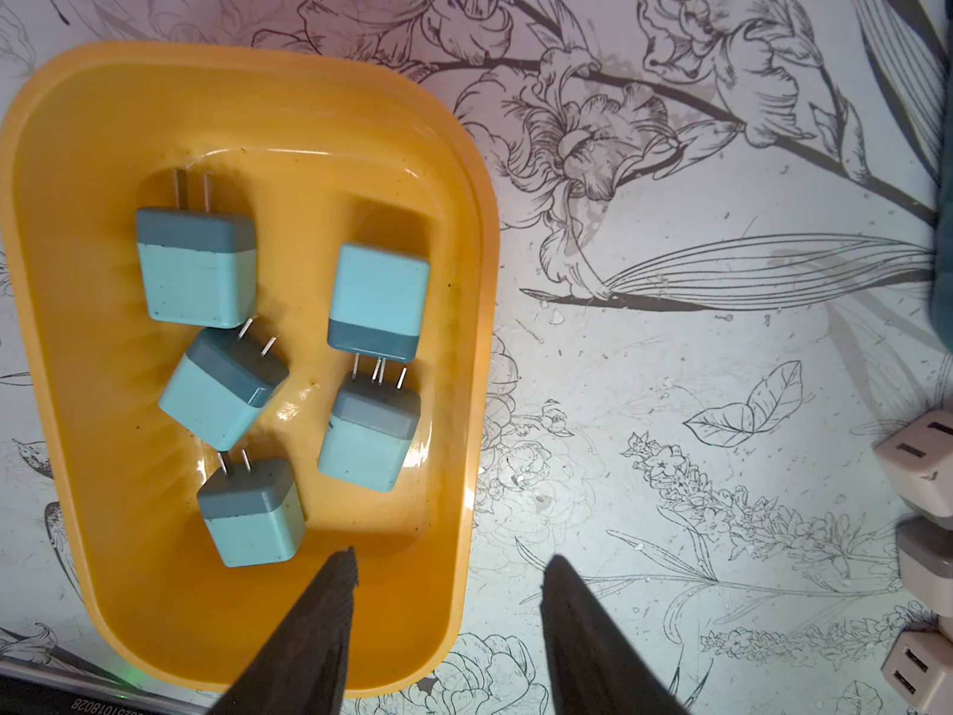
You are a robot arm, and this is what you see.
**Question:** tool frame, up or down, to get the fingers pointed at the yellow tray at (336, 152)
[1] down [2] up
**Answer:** [2] up

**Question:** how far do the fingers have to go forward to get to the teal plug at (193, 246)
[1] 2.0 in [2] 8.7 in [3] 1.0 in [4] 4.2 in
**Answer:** [4] 4.2 in

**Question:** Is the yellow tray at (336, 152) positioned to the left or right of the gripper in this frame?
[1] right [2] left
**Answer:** [2] left

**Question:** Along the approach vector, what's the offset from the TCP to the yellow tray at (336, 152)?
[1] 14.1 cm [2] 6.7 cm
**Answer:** [1] 14.1 cm

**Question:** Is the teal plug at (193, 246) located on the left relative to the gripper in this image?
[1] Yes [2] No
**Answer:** [1] Yes

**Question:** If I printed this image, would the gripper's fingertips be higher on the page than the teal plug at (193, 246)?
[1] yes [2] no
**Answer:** [2] no

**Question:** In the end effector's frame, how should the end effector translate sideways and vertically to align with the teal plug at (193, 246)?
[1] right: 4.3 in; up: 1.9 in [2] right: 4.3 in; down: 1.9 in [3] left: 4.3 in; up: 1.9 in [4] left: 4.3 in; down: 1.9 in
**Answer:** [3] left: 4.3 in; up: 1.9 in

